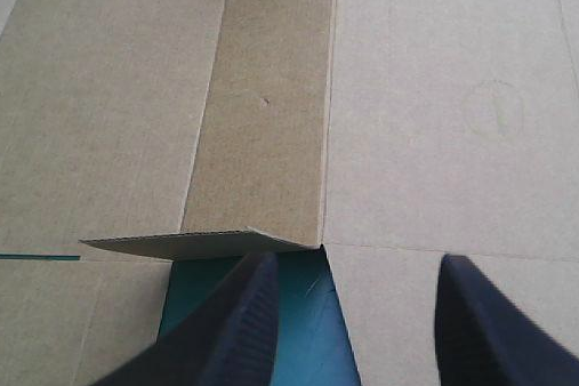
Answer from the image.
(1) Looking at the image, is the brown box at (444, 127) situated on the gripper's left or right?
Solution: Right.
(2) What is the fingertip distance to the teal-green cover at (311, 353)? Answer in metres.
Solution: 0.230 metres.
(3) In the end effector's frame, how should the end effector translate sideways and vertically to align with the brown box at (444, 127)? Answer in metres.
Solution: 0.066 metres right / 0.059 metres down.
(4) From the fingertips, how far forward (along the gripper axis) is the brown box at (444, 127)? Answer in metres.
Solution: 0.284 metres.
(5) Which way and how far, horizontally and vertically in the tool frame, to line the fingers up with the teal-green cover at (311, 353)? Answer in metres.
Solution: 0.025 metres left / 0.159 metres down.
